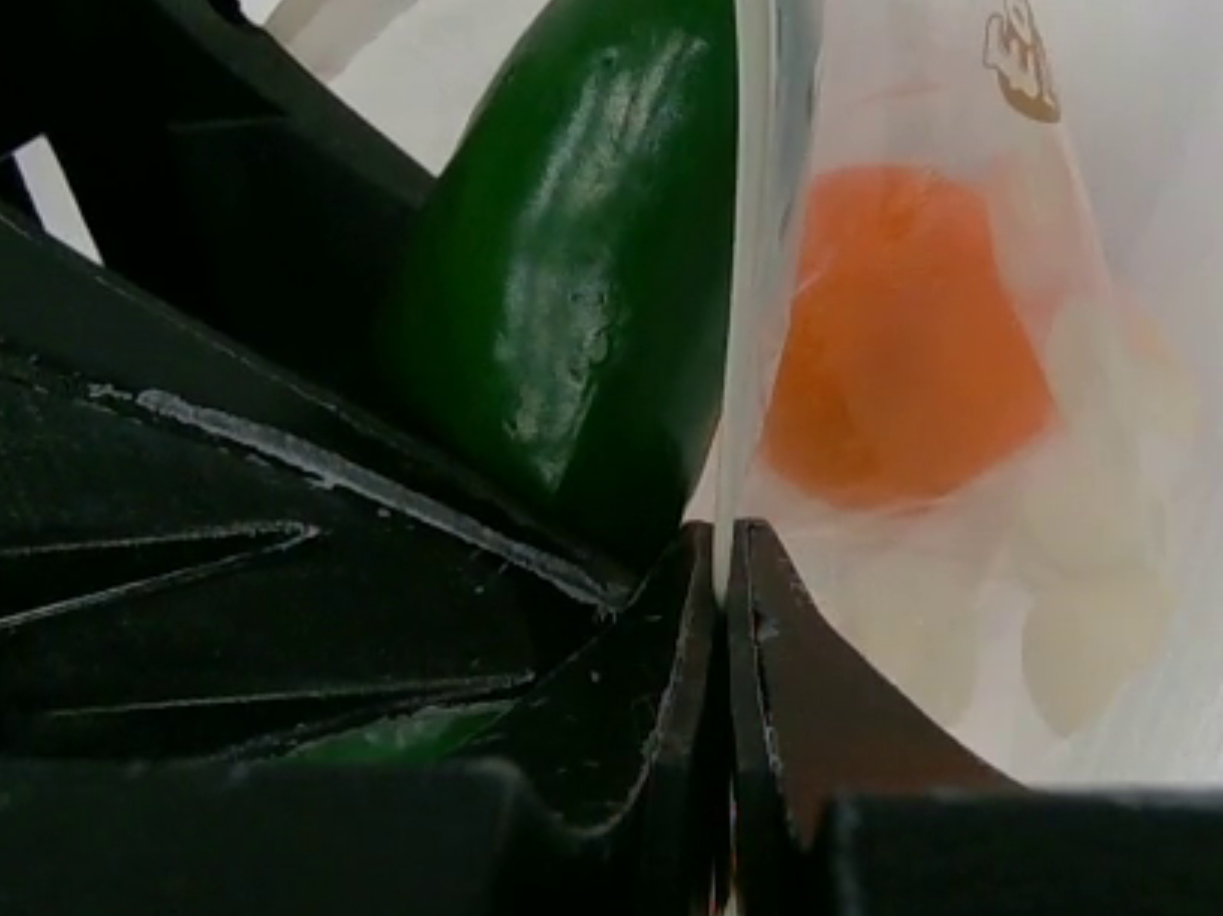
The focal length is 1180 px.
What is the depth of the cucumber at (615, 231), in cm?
12.9
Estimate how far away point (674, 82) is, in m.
0.117
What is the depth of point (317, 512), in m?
0.111
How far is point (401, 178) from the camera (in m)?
0.154
